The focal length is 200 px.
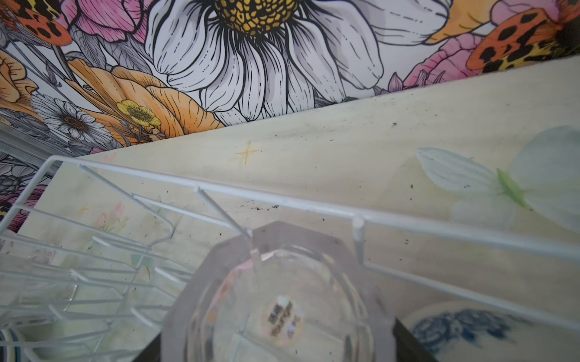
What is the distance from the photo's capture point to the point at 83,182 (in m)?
0.403

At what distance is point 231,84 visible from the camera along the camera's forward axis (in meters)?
0.269

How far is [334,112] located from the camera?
0.244 metres

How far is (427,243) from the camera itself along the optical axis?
0.512ft

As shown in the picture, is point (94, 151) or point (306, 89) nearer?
point (306, 89)

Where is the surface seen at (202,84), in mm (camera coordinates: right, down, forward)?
(-110, -137, 274)

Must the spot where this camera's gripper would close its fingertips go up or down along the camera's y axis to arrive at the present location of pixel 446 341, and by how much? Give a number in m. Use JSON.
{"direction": "down", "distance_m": 0.039}

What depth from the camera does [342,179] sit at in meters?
0.204

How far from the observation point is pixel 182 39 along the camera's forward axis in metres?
0.227

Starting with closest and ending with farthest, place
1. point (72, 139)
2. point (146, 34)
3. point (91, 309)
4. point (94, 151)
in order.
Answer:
1. point (146, 34)
2. point (91, 309)
3. point (72, 139)
4. point (94, 151)

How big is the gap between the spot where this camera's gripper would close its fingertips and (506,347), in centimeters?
14.0

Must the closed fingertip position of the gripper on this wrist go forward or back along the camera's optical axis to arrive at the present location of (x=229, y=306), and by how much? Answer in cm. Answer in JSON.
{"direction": "back", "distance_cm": 2.5}

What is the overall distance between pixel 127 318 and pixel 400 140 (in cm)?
34.2

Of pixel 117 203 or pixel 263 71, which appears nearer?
pixel 263 71

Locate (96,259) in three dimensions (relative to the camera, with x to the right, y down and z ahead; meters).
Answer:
(-0.269, 0.090, 0.290)

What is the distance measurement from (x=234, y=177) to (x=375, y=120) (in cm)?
17.6

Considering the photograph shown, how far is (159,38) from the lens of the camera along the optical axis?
0.230 meters

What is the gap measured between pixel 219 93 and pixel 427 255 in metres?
0.296

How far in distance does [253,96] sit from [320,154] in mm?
132

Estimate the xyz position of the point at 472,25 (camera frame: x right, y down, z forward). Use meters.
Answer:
(0.169, -0.140, 0.183)

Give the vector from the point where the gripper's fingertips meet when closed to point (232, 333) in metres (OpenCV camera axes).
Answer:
(-0.018, 0.000, -0.017)

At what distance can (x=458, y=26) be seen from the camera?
0.184m

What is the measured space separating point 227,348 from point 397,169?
0.604 feet

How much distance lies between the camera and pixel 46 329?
26.7 cm

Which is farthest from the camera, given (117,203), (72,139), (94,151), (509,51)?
(94,151)

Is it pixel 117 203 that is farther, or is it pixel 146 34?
pixel 117 203

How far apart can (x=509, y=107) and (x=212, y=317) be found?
0.882ft
